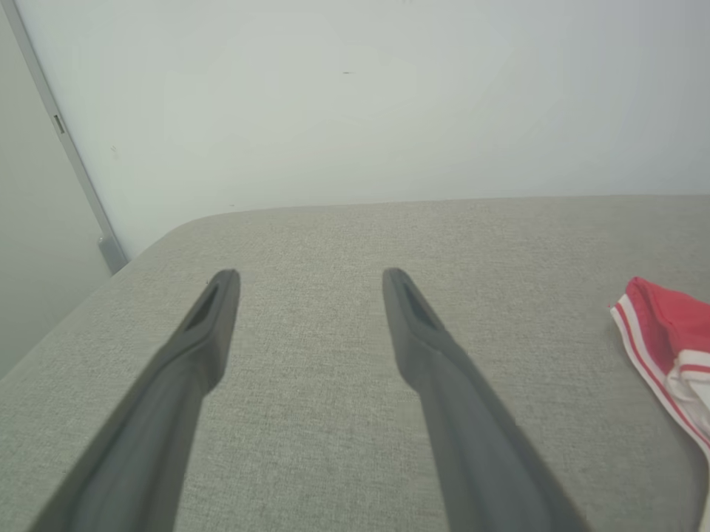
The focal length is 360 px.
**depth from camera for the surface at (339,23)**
56.2 centimeters

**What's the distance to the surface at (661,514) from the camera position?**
17.5 centimeters

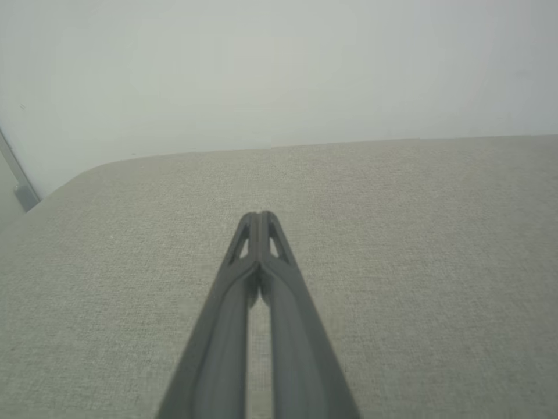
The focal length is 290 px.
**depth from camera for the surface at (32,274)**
27.3 centimeters

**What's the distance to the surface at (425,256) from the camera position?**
25.2 centimeters

